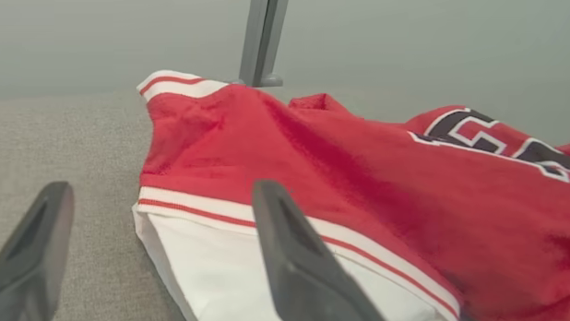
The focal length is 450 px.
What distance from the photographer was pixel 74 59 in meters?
0.635

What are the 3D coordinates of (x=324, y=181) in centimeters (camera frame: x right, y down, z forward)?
(1.9, 1.1, 23.9)

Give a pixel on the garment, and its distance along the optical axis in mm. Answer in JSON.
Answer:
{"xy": [394, 207], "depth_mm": 239}

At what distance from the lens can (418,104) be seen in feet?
1.575

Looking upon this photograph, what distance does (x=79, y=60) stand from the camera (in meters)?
0.640

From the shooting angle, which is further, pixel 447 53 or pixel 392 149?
pixel 447 53

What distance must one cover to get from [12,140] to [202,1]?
44.2cm

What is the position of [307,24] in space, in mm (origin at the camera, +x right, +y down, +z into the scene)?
(35, -226, 786)

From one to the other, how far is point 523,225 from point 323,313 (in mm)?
176

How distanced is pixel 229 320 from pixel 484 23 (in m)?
0.902

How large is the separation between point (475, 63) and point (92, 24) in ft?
2.387

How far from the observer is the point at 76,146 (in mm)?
310

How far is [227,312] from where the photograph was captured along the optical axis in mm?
170

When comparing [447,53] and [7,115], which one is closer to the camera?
[7,115]

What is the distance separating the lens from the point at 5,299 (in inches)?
2.51

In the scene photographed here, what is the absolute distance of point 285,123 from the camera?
0.246m

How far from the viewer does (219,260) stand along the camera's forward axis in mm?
187

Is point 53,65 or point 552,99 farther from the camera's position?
point 53,65
